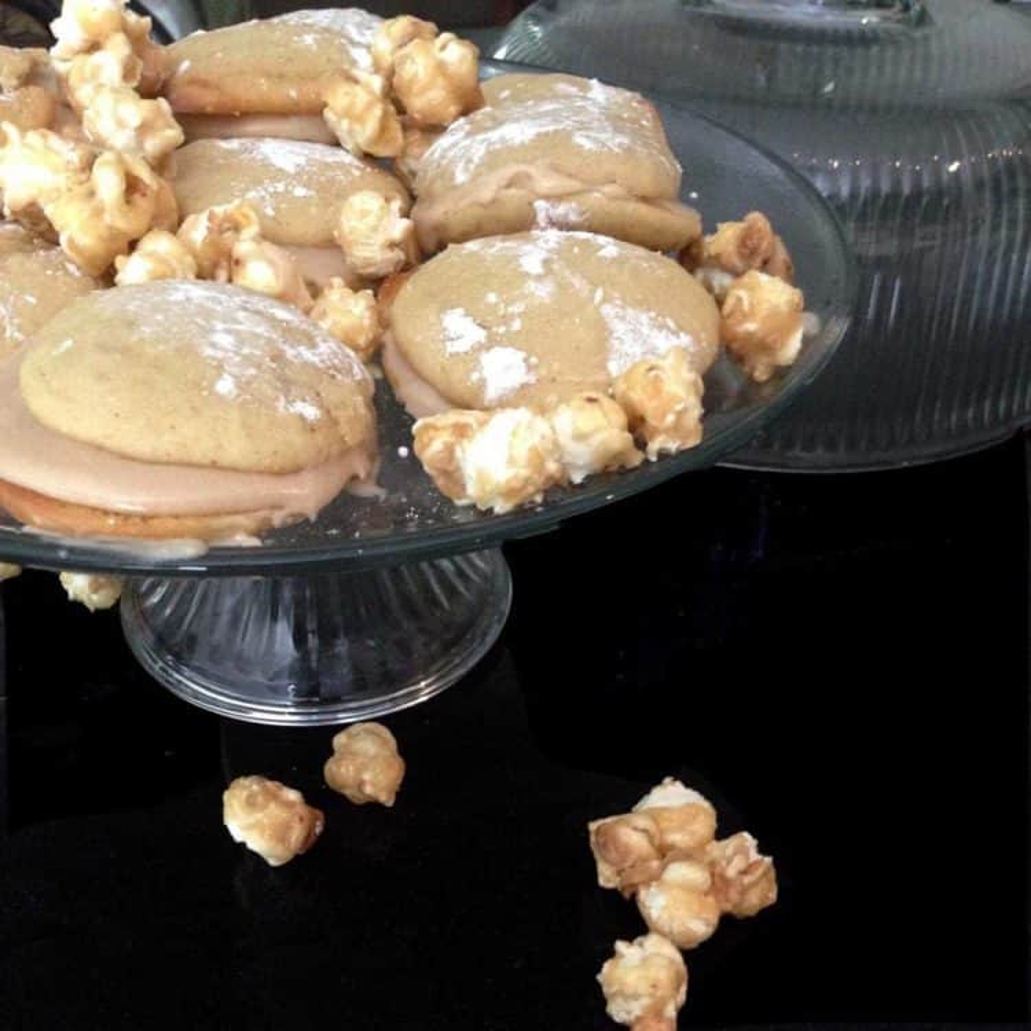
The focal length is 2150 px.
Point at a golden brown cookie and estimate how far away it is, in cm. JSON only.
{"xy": [538, 320], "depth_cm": 47.4}
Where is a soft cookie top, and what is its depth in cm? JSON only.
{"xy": [197, 380], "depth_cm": 44.7}
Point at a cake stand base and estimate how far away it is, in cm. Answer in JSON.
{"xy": [318, 637], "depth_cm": 56.6}
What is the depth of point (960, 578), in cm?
61.2
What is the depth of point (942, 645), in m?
0.58
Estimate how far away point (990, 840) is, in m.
0.52
